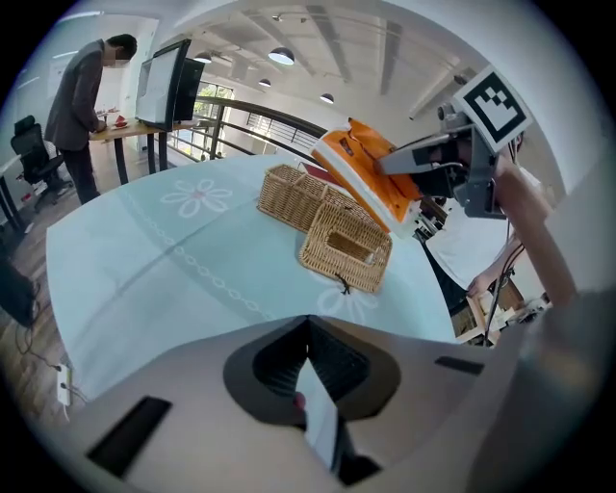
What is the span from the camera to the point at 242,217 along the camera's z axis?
0.281 meters

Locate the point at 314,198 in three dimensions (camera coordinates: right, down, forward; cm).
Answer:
(1.2, -9.4, 28.0)

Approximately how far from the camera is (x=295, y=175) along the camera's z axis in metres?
0.368

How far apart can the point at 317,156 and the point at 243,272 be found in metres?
0.193

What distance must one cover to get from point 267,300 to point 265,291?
1.5cm

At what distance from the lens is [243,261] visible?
21.6 cm

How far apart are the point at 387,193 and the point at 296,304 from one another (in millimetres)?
208

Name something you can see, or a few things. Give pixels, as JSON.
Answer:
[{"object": "thin white slip", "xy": [320, 428]}]

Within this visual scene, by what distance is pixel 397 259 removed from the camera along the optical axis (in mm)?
454

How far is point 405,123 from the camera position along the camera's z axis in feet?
11.500

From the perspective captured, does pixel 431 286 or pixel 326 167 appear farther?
pixel 431 286

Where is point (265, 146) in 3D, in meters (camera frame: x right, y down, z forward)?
(-1.489, -3.447, 4.374)

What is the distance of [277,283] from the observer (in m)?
0.216

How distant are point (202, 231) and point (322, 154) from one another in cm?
22.5

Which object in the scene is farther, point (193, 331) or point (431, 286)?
point (431, 286)

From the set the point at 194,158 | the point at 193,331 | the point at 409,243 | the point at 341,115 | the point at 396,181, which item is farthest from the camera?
the point at 341,115

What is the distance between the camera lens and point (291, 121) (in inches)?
33.71

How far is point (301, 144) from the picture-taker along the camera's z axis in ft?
16.341
